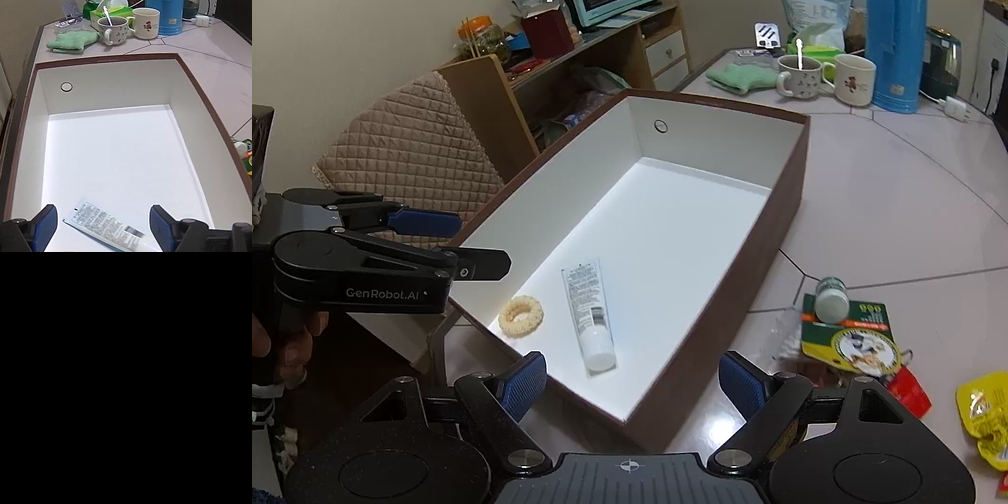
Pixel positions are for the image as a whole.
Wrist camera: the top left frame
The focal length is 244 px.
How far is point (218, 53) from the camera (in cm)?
61.9
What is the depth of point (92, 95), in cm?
43.6
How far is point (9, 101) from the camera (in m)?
1.493
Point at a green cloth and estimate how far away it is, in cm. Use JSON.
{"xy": [71, 41], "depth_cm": 62.7}
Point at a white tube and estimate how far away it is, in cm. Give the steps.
Location: (112, 234)
Endpoints: (109, 246), (122, 222)
Size in the image = sqrt((122 - 109)^2 + (246 - 222)^2) = 27 px
Actual size: about 3.4 cm
Depth = focal length * actual size / size in the image = 244 * 3.4 / 27 = 30.7 cm
